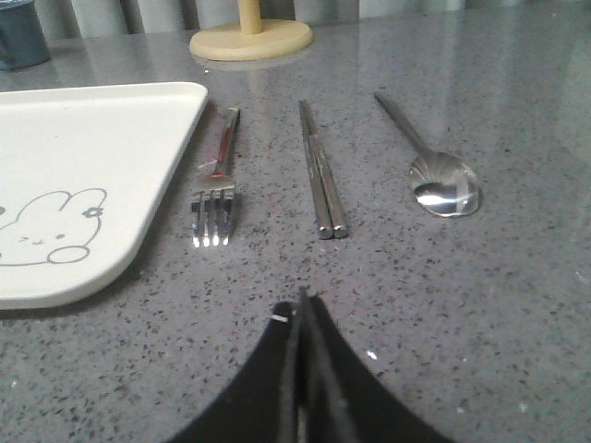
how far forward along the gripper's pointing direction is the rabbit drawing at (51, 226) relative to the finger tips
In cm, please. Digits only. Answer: 13.3
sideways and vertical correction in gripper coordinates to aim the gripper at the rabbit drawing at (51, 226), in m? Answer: left by 0.136, down by 0.025
